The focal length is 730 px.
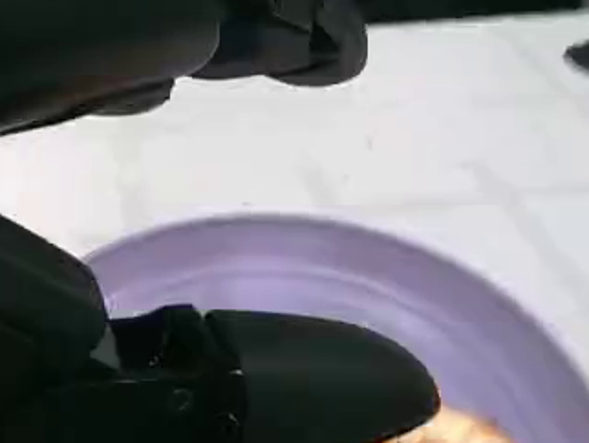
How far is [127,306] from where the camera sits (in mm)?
264

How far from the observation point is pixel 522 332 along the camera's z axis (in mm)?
257

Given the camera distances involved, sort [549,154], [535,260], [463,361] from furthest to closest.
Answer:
1. [549,154]
2. [535,260]
3. [463,361]

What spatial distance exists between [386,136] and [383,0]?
0.347 m

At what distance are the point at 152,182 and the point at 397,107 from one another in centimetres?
16.2

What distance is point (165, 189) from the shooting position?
36.0cm

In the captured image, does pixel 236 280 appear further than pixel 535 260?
No

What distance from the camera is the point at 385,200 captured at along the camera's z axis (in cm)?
36.4

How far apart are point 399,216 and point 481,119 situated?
117 mm

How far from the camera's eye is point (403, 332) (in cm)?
27.3

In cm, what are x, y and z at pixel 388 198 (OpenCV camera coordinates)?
(4.6, -1.1, 36.6)

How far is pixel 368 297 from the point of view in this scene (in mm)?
282

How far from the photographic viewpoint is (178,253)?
10.84 inches

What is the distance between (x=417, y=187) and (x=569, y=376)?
0.154 metres

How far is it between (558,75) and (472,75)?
0.191ft

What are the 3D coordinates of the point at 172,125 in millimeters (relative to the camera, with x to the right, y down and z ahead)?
(-70, -55, 411)

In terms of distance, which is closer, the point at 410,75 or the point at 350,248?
the point at 350,248

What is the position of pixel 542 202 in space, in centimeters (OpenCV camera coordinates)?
(12.3, -0.9, 37.3)

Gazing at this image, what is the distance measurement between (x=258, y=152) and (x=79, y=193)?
9.9 cm

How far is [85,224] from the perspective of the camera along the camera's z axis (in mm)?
333

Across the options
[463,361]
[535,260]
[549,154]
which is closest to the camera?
[463,361]

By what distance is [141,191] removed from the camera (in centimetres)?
35.7

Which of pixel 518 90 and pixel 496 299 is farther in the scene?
pixel 518 90
